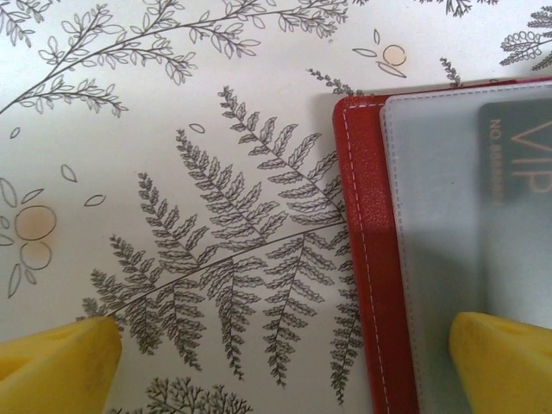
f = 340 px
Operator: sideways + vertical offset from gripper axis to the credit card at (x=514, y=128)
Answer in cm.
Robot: right: 6.6 cm, then up: 5.0 cm
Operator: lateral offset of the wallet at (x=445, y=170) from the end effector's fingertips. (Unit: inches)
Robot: right: 1.8 in
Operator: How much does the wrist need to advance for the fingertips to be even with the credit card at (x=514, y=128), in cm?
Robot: about 2.7 cm
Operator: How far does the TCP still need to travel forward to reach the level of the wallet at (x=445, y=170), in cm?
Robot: about 2.1 cm
